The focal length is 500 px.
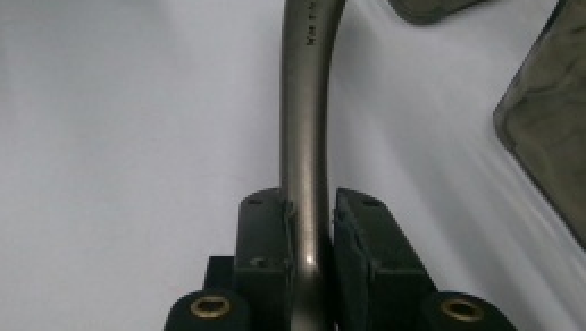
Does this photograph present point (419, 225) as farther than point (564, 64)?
Yes

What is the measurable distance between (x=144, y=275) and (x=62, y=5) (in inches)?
4.58

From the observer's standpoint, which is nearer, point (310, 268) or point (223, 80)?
point (310, 268)

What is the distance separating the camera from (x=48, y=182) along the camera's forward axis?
0.149 meters

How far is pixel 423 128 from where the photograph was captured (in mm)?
157

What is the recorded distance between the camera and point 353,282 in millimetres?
80

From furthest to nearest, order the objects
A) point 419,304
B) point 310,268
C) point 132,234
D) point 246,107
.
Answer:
point 246,107
point 132,234
point 310,268
point 419,304

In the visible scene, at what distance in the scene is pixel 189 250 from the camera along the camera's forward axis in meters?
0.138

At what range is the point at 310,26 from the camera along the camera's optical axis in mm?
121

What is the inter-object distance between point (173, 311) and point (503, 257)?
101mm

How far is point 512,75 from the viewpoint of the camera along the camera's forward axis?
166 mm

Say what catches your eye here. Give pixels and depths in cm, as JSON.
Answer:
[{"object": "curved handle", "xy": [310, 91], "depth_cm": 11.0}]

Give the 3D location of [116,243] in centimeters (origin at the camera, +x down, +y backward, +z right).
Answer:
(2.3, -13.9, -5.1)

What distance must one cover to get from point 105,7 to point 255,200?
0.427ft

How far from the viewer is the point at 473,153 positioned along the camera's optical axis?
152 mm

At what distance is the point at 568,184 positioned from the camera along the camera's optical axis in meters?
0.131

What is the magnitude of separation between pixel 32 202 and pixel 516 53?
0.163 m

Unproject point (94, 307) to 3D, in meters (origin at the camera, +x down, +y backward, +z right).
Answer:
(0.039, -0.130, -0.055)
